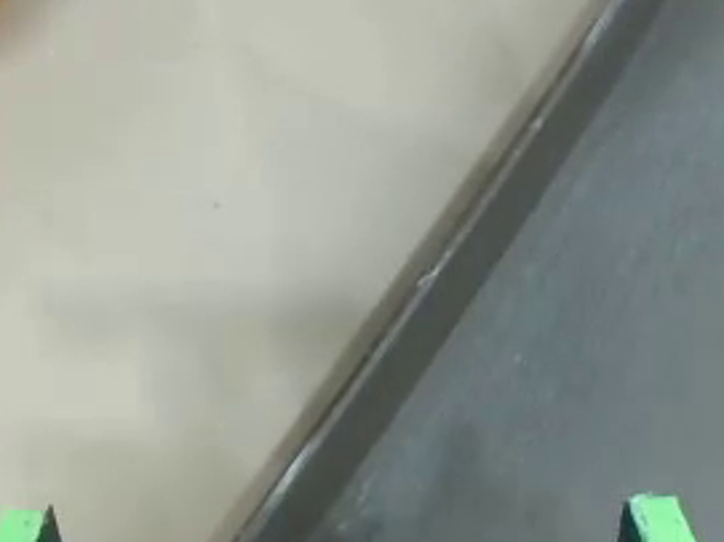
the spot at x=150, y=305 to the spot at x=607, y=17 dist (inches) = 5.8
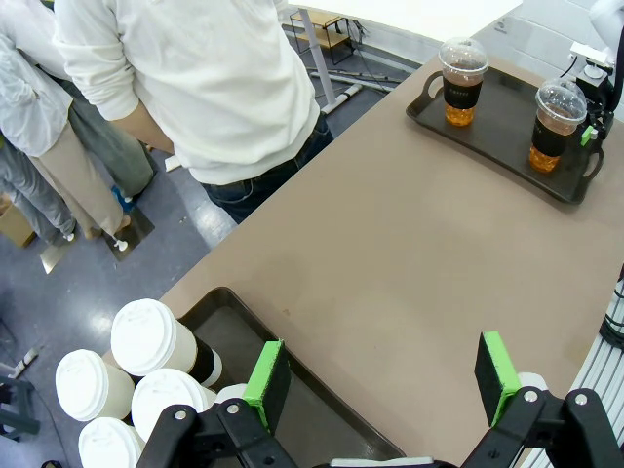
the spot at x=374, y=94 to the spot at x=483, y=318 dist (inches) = 81.1
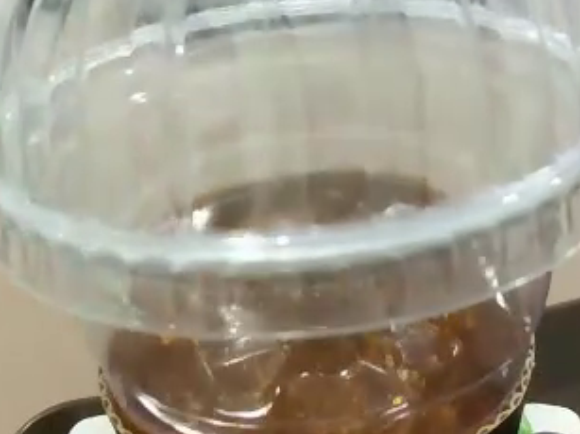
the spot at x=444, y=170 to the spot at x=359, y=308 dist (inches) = 0.7
